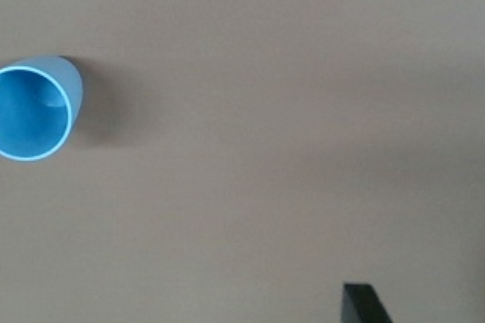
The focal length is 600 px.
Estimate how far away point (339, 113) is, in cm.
58.6
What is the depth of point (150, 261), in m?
0.623
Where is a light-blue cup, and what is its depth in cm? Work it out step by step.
Position in the image: (27, 104)
Edges: (27, 59), (27, 159)
Size in pixels = 159 − 59 = 100 px
Actual size ≈ 8.4 cm
Distance = focal length × actual size ÷ size in pixels = 600 × 8.4 ÷ 100 = 50.4 cm
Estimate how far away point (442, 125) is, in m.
0.590
